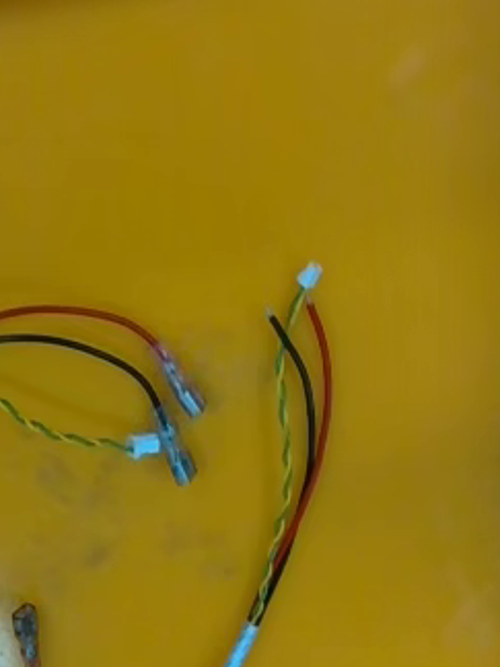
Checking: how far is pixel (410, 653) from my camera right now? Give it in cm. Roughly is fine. 25cm
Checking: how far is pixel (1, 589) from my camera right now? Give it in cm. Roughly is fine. 23cm
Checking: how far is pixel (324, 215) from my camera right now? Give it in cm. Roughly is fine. 21cm
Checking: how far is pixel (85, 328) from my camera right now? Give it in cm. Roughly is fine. 21cm
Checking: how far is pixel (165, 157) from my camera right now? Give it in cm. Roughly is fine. 20cm
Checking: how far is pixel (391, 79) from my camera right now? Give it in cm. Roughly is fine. 20cm
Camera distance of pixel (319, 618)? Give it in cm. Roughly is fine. 24cm
